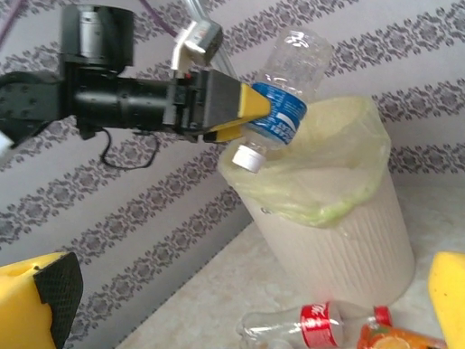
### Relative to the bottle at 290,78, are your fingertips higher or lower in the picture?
lower

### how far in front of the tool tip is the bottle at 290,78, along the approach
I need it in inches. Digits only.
11.4

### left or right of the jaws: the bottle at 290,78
right

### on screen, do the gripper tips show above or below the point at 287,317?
above

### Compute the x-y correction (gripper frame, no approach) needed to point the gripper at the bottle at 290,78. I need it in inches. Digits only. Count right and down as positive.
[1.5, 1.4]

